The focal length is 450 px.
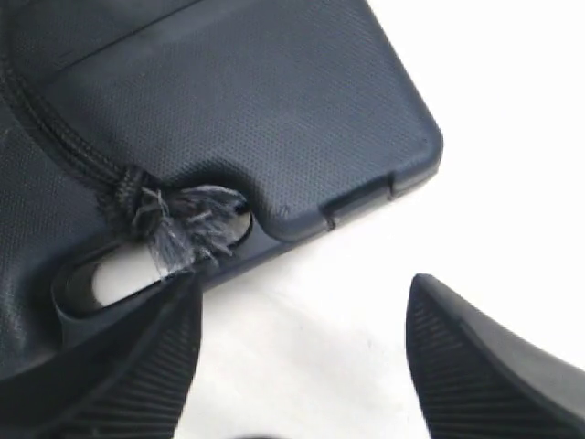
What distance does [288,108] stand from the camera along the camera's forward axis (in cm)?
18.5

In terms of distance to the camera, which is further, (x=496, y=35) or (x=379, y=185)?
(x=496, y=35)

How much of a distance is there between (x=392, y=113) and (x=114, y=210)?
119 mm

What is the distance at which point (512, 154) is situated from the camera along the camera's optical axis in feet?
0.781

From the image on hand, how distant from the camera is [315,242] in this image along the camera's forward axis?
0.778ft

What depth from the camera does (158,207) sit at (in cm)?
18.2

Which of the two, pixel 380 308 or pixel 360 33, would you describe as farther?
pixel 380 308

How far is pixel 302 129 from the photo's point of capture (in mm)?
184

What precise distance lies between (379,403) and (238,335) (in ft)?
0.258

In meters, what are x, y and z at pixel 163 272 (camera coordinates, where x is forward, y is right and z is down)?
(0.182, -0.052, 0.028)

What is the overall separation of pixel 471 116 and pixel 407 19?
2.56 inches

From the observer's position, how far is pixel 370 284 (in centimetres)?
23.4

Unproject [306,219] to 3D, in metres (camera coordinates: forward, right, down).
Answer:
(0.182, 0.006, 0.007)

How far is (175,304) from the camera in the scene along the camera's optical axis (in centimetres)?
9.6

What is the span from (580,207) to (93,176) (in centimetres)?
23.2

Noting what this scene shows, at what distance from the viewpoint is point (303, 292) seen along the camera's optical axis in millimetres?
235

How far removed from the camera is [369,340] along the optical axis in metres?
0.230

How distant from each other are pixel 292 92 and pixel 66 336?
0.135 m

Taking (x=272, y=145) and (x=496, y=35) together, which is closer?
(x=272, y=145)

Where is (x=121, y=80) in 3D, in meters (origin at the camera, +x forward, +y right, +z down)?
(0.192, -0.072, -0.051)

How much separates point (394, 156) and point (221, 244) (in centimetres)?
7.8
